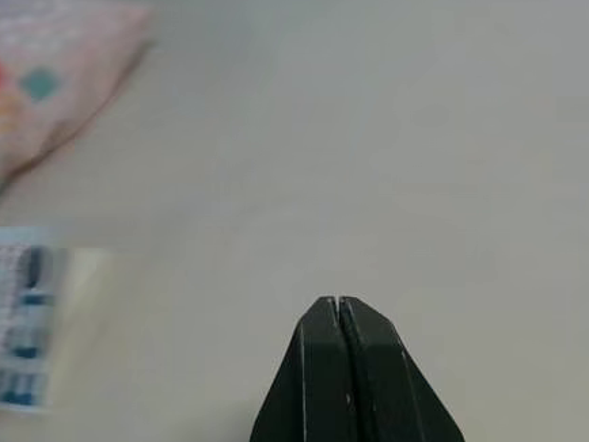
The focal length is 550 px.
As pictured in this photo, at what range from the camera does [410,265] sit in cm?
38.5

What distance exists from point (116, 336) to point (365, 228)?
198mm

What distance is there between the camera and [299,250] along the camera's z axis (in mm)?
416

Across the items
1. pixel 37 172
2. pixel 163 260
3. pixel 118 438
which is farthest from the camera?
pixel 37 172

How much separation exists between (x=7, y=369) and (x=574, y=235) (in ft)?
1.339

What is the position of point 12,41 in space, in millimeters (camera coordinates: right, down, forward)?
(-297, -189, 591)

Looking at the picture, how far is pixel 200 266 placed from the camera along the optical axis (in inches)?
16.71

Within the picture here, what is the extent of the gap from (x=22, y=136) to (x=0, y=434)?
32.0 cm

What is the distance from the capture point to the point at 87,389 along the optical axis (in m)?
0.369

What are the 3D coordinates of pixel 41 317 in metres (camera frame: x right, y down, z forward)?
(-0.192, 0.074, 0.418)

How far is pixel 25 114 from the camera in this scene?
574mm

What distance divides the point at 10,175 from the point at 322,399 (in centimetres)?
59.5

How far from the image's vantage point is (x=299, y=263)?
40.7cm

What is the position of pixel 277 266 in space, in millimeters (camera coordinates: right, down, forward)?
(-13, 34, 409)

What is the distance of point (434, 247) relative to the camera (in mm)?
391

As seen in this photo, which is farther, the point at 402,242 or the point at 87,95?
the point at 87,95

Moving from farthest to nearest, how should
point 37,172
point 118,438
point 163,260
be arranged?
point 37,172 > point 163,260 > point 118,438

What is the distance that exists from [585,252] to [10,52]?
1.861ft

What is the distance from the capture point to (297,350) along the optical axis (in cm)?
8.5

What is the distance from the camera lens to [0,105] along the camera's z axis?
1.831 feet

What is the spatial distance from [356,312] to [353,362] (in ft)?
0.044

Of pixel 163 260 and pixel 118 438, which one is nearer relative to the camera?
pixel 118 438

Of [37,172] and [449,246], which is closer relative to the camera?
[449,246]
